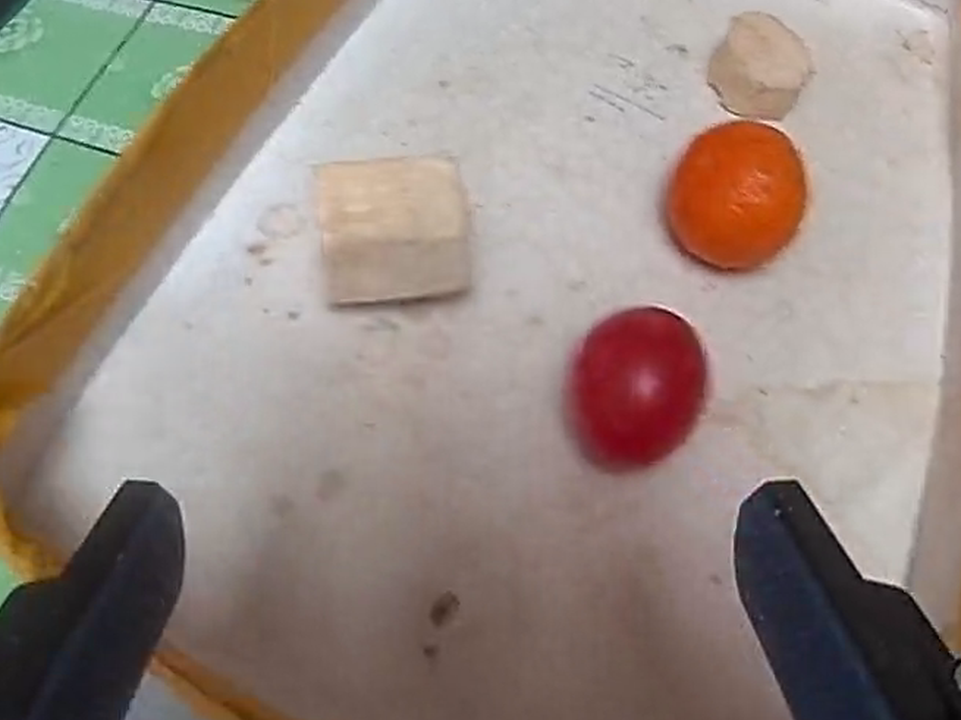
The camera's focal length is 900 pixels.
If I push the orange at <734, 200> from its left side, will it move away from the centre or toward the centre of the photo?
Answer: Away from the centre.
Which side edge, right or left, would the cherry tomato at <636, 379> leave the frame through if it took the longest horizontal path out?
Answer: Left.
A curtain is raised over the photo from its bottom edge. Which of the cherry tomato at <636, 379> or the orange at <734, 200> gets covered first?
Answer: The cherry tomato.
